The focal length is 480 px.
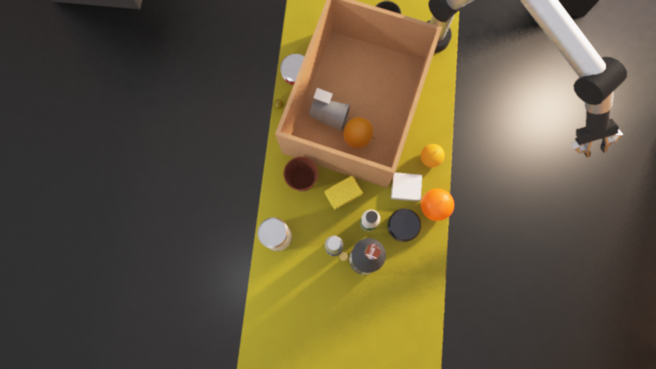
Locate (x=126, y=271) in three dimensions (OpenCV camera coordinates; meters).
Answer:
(-0.897, 0.386, 2.118)

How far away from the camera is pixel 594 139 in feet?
3.62

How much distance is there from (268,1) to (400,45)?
129.5 centimetres

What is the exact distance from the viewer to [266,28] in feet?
7.75

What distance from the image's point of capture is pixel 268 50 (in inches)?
91.98

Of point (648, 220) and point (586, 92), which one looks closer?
point (586, 92)

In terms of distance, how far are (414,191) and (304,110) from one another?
1.239 feet

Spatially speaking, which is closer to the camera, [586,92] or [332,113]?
[586,92]

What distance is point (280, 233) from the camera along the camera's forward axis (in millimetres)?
1150

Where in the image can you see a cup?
[301,173]

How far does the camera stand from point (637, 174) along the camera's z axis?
7.167 feet

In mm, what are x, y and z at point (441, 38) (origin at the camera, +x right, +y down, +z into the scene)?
(314, -405, 1322)

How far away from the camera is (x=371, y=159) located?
4.258 feet

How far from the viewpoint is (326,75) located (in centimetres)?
135.1

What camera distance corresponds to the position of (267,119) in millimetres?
2261

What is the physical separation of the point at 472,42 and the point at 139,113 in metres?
1.65

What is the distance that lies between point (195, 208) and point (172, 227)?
0.439 feet

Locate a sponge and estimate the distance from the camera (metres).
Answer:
(343, 192), 1.243 metres

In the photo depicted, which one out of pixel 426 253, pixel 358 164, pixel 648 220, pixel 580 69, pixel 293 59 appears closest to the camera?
pixel 580 69

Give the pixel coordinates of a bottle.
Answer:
(334,245)
